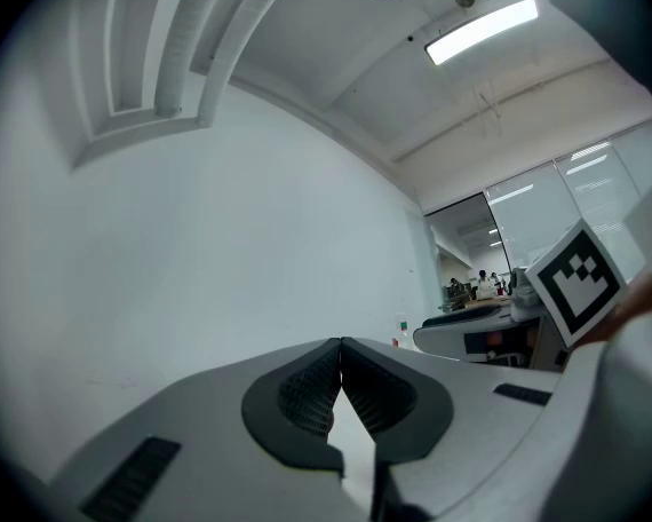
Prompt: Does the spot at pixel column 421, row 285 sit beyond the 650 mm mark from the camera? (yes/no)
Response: yes

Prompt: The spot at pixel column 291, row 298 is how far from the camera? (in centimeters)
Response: About 73.8 cm.

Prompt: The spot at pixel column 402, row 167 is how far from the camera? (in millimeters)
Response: That's 2557 mm.

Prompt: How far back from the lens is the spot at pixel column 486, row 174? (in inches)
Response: That's 64.9 in.

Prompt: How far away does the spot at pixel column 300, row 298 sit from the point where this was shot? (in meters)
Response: 0.764 m, roughly.

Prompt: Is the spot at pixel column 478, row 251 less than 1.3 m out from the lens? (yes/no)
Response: no

